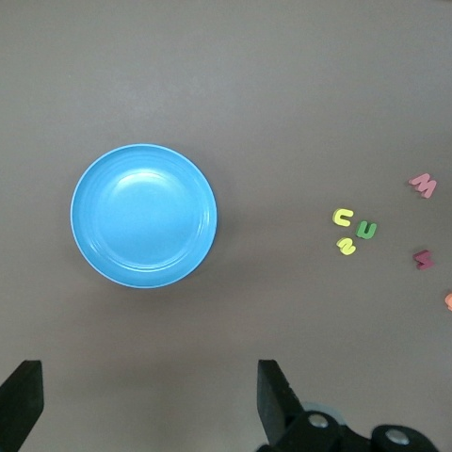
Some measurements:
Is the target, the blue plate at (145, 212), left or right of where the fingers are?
Left.
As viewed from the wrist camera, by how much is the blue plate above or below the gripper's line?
Up: 5.7 cm.
